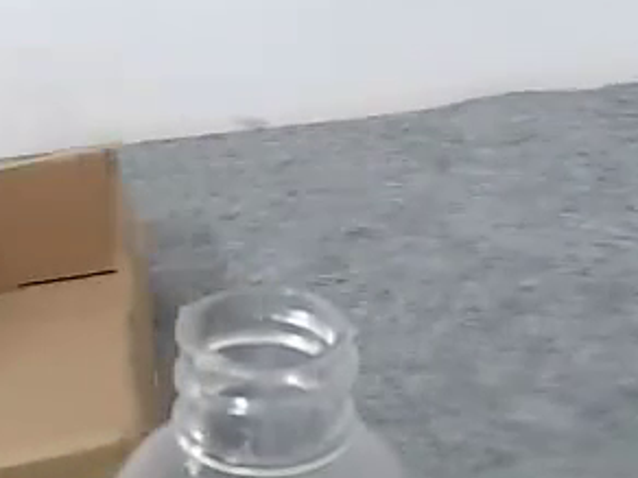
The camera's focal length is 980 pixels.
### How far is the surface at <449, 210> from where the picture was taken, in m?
Roughly 0.400 meters from the viewpoint.

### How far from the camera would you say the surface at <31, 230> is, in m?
It's about 0.368 meters away.

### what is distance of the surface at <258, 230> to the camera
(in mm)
404 millimeters, roughly.

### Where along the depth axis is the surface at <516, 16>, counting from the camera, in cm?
The camera is 45.9 centimeters from the surface at <516, 16>.

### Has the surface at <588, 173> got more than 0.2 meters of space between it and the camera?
Yes

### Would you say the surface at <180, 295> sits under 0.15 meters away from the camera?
No

